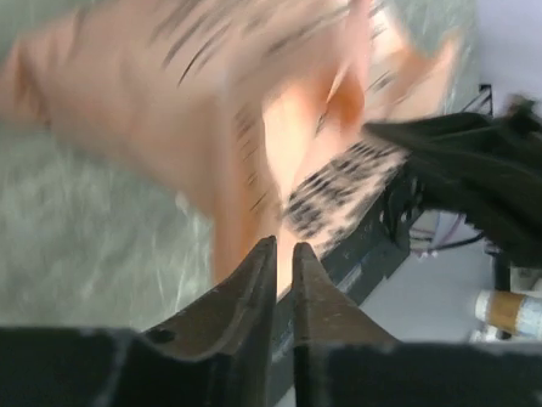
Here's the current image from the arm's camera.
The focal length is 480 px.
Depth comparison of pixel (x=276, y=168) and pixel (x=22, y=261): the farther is pixel (x=22, y=261).
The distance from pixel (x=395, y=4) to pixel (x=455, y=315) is twenty-one inches.
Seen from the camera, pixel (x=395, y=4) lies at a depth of twenty inches.
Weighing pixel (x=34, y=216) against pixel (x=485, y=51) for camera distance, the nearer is pixel (x=34, y=216).
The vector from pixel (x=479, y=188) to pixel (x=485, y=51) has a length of twenty-four inches.
